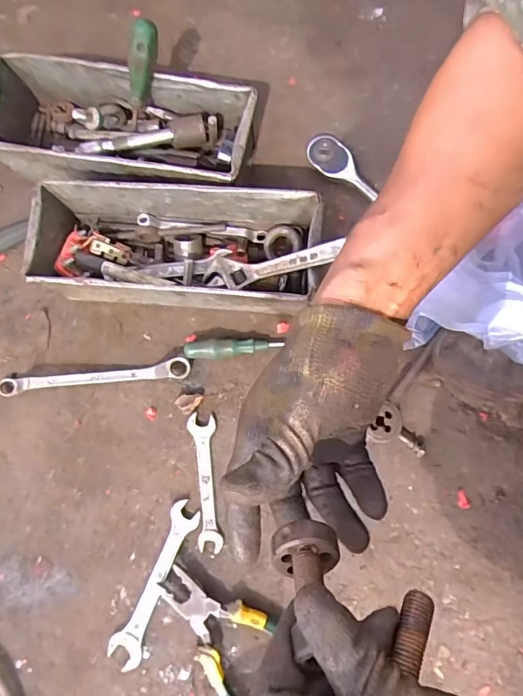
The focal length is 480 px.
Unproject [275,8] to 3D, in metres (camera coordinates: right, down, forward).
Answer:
(0.019, -0.474, 0.673)

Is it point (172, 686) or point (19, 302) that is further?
point (19, 302)

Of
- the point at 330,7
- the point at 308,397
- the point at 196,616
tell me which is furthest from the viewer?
the point at 330,7

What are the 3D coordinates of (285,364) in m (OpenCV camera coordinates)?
(0.013, 0.010, 0.274)

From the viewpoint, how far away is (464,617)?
502 millimetres

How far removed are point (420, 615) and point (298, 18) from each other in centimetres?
72.6

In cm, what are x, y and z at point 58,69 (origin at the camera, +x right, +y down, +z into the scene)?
(-23.8, -32.7, 56.5)

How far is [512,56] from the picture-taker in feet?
0.889

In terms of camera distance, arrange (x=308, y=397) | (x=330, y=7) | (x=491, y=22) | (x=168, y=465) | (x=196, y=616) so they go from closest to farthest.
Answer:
(x=308, y=397)
(x=491, y=22)
(x=196, y=616)
(x=168, y=465)
(x=330, y=7)

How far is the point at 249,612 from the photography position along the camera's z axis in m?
0.503

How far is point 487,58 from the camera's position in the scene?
275 millimetres

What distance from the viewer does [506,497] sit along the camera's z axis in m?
0.525

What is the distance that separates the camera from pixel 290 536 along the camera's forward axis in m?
0.259

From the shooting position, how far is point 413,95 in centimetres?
62.2

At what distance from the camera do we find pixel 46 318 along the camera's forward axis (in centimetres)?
59.5

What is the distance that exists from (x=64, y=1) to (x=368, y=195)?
1.694 ft

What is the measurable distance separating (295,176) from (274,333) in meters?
0.203

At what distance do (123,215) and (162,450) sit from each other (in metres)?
0.286

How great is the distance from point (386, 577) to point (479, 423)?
198 mm

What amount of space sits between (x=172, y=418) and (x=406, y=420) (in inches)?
10.62

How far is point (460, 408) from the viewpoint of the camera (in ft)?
1.801

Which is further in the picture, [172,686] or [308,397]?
[172,686]

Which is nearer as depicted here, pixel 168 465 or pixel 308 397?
pixel 308 397
